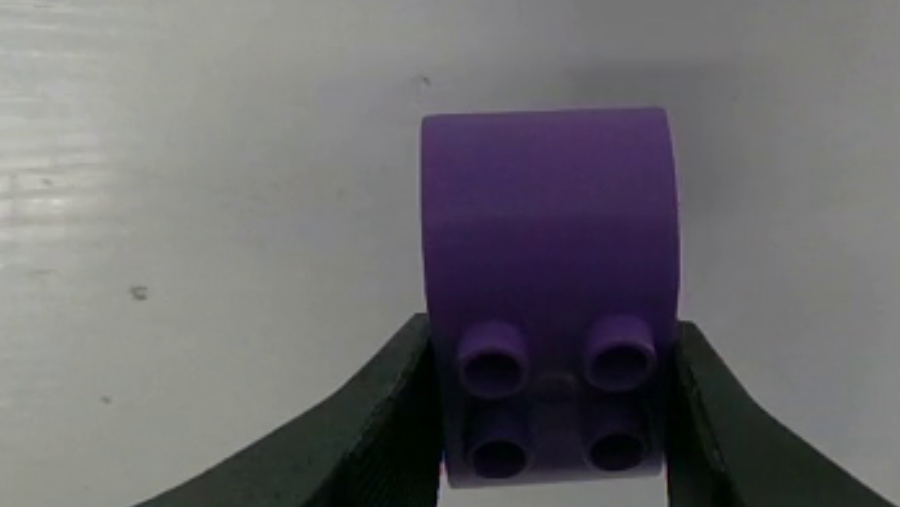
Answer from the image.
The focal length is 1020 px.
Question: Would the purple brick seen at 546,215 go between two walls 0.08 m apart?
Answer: yes

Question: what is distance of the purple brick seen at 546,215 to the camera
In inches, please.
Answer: 5.0 in

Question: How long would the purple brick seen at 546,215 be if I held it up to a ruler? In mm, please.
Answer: 51 mm

